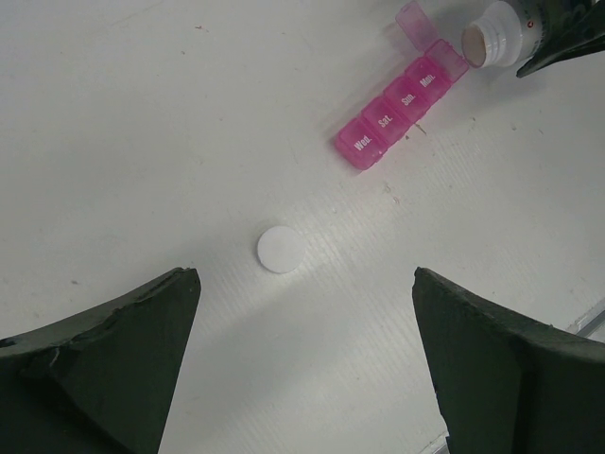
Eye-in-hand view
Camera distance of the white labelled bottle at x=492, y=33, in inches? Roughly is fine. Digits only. 11
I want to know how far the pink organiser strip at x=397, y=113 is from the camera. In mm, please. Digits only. 316
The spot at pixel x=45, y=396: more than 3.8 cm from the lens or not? yep
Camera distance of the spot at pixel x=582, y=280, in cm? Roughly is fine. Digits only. 35
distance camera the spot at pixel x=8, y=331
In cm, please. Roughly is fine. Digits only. 27
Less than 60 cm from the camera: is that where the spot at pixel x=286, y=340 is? yep
